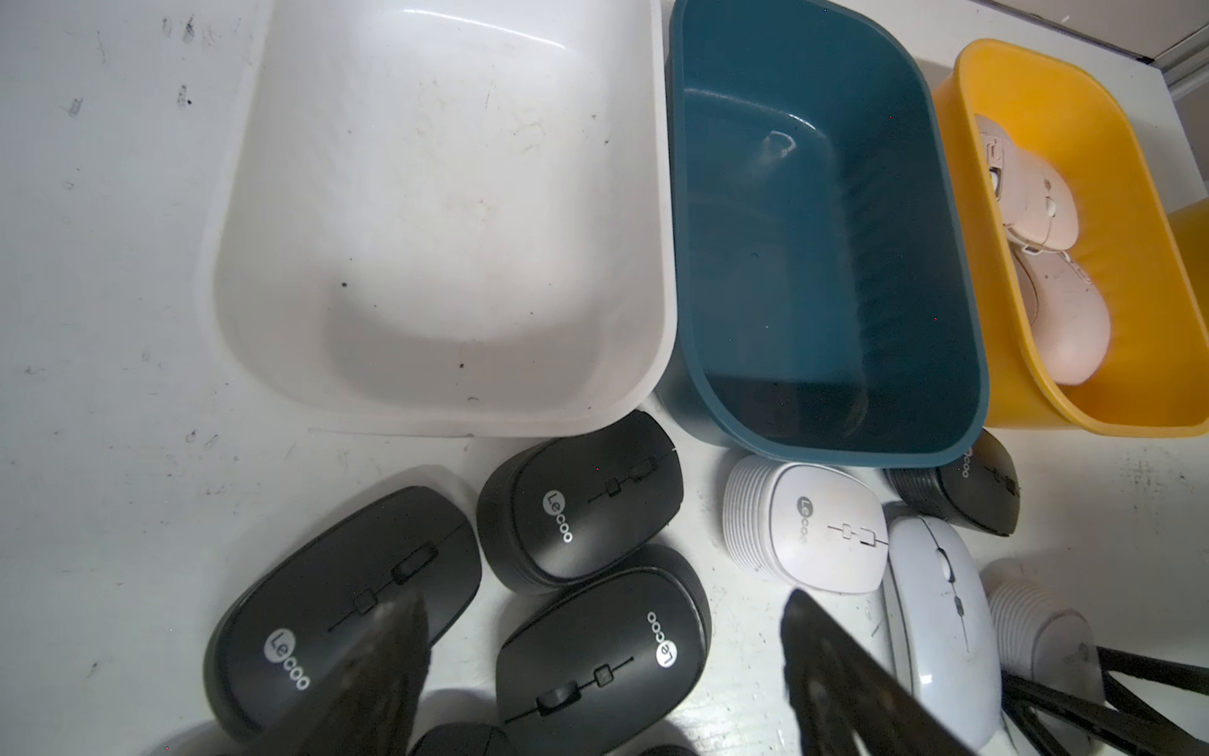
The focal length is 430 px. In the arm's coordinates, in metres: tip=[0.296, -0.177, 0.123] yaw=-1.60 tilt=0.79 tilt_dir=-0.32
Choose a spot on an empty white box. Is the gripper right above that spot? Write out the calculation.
Empty white box: at (444, 227)
Spot straight below the gripper: (544, 561)
Gap right in the image ≈ -0.053 m
Gap up in the image ≈ 0.150 m
Image right, in the arm's axes = (cos(yaw), sin(yaw)) = (cos(-1.60), sin(-1.60)) = (-0.029, -1.000)
Image up, in the arm's axes = (-sin(yaw), cos(yaw)) = (1.000, -0.029)
Move = gap right × image right + gap up × image up = -0.053 × (-0.029, -1.000) + 0.150 × (1.000, -0.029) = (0.152, 0.049) m
Target = tip + move = (0.296, -0.177) + (0.152, 0.049) = (0.448, -0.128) m
Distance to move = √(0.152² + 0.049²) = 0.160 m
Lined up (within 0.02 m)? 0.160 ≥ 0.02, so no
